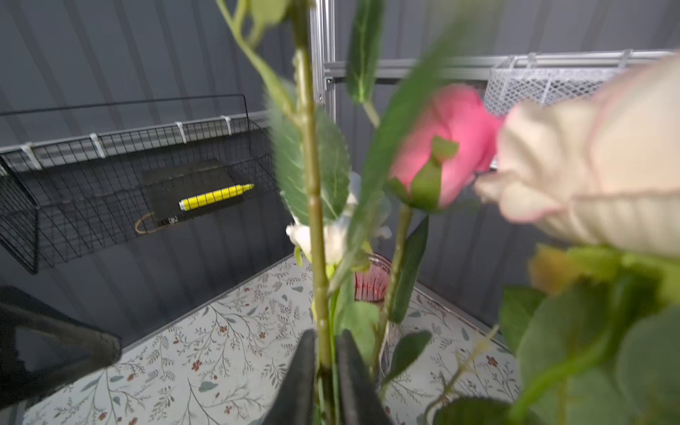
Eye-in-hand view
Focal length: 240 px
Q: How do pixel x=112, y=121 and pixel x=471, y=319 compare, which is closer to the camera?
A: pixel x=112, y=121
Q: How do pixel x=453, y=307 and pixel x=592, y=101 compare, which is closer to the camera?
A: pixel x=592, y=101
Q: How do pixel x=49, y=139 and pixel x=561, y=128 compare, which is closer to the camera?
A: pixel x=561, y=128
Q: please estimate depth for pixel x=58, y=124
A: 14.3 inches
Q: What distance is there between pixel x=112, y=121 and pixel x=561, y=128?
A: 21.9 inches
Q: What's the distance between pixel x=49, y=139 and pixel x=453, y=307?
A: 31.5 inches
